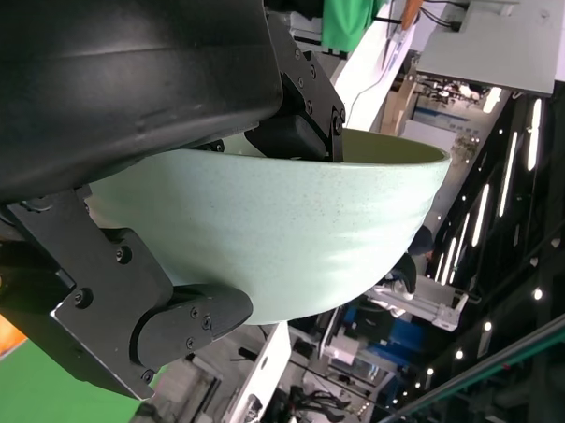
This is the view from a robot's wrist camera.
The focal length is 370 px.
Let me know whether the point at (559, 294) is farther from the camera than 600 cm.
No
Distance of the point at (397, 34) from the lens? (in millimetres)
1231 mm
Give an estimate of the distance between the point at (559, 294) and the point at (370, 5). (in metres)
4.325 m
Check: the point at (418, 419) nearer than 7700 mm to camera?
Yes
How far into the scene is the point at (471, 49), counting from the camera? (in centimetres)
99.4 cm
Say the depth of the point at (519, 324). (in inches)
172.6 in
